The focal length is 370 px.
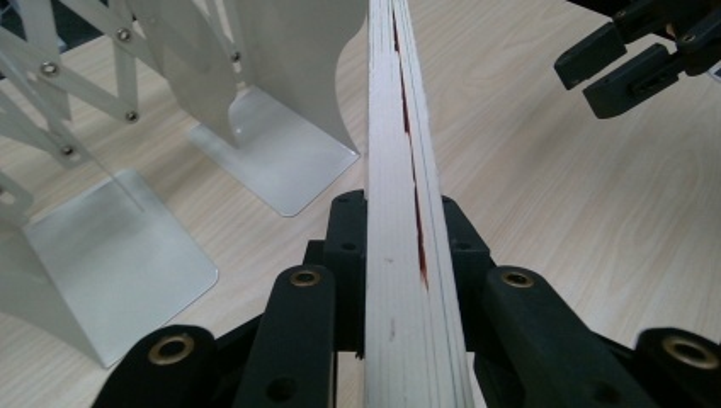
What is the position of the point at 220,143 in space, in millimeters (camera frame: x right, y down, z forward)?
(-120, -52, 318)

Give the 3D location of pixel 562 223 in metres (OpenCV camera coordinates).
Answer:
(0.155, 0.016, 0.280)

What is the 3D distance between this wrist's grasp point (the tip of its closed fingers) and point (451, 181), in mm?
202

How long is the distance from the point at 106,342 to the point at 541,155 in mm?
352

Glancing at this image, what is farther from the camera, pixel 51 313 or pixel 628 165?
pixel 628 165

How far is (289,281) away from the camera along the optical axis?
7.2cm

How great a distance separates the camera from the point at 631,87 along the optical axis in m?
0.197

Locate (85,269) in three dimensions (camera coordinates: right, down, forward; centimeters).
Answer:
(-18.9, 4.6, 25.3)

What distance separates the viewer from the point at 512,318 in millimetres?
62

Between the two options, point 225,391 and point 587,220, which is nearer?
point 225,391

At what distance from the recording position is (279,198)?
288 mm

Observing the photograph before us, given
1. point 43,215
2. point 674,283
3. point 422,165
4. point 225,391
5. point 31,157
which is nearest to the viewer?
point 225,391

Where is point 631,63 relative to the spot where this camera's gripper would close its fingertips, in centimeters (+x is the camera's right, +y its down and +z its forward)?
(13.5, -8.1, 8.2)

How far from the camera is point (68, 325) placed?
232 millimetres

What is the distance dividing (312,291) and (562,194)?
0.933ft

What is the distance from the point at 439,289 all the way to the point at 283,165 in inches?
9.99

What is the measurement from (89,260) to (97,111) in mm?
160

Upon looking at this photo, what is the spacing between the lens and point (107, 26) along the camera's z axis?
0.780 ft

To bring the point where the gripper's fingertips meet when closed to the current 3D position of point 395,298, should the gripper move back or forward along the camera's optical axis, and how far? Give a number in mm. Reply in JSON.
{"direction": "back", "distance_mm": 46}

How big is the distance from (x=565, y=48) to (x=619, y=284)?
279 millimetres

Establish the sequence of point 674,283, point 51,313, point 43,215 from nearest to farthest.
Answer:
point 51,313
point 674,283
point 43,215

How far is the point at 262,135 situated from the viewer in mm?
324

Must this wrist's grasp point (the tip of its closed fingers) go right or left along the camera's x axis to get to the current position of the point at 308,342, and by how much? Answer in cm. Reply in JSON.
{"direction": "left", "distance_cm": 1.8}

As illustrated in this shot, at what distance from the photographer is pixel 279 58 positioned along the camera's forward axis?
29.9cm

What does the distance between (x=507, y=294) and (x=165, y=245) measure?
0.848 ft

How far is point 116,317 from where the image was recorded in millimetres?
236

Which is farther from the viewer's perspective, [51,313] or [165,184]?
[165,184]
